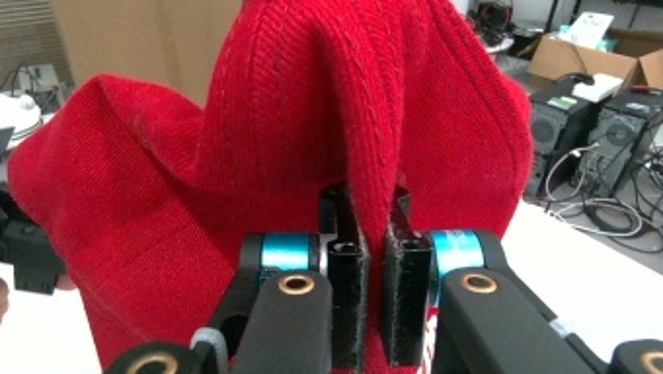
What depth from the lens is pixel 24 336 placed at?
13.42 inches

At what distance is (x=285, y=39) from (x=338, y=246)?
45 millimetres

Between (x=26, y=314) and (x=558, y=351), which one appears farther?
(x=26, y=314)

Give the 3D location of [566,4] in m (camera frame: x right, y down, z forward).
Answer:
(1.530, -1.190, 2.847)

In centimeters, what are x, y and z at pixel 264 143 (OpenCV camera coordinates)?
(-1.6, -1.0, 10.1)

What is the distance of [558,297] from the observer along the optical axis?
0.371 metres

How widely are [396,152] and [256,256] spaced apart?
0.038m

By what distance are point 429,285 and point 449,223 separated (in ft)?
0.173

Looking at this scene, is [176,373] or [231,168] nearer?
[176,373]

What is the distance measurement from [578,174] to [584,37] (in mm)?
1073

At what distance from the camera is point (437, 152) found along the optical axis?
0.122m

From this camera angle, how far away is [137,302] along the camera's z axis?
5.01 inches

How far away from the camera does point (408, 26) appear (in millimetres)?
97

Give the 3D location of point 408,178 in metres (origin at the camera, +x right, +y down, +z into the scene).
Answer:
(0.023, -0.003, 0.128)

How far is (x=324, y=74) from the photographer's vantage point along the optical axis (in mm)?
94

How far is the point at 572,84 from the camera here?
157.3 centimetres

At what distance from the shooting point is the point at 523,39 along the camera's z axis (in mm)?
2876

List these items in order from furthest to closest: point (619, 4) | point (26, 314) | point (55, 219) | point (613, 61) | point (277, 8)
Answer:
point (619, 4) → point (613, 61) → point (26, 314) → point (55, 219) → point (277, 8)

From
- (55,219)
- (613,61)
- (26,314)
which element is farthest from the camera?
(613,61)

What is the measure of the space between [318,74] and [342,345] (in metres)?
0.058

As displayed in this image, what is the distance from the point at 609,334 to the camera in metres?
0.339

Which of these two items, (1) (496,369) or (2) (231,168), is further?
(2) (231,168)

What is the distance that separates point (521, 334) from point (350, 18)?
6.8 centimetres
